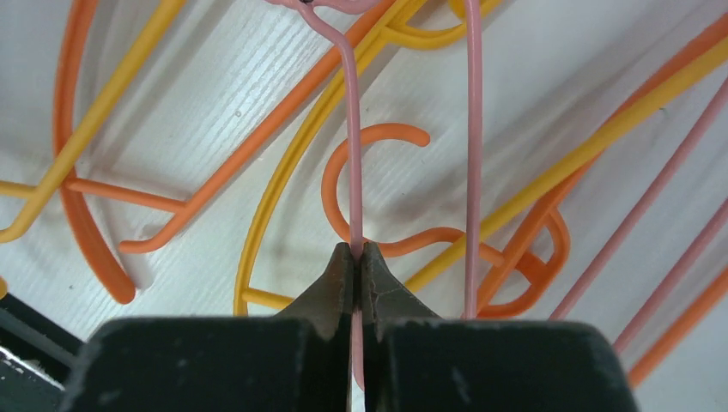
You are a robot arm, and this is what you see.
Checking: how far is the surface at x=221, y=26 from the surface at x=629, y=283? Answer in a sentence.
The segment joining the surface at x=221, y=26 and the surface at x=629, y=283 has a length of 22.6 centimetres.
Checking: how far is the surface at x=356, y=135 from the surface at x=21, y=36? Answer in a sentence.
The segment joining the surface at x=356, y=135 and the surface at x=21, y=36 has a length of 16.3 centimetres.
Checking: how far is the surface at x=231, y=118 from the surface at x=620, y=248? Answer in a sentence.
The segment joining the surface at x=231, y=118 and the surface at x=620, y=248 has a length of 19.4 centimetres.
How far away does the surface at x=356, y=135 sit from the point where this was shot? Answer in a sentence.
In this image, the depth of the surface at x=356, y=135 is roughly 14.8 centimetres.
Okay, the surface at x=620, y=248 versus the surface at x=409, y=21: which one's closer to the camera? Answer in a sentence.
Of the surface at x=620, y=248 and the surface at x=409, y=21, the shallower in depth is the surface at x=409, y=21.
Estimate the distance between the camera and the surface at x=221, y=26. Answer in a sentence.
From where the picture was taken, the surface at x=221, y=26 is about 15.9 centimetres away.
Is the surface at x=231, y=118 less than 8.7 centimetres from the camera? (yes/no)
No
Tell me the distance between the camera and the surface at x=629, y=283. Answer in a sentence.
The surface at x=629, y=283 appears at a camera distance of 18.1 centimetres.
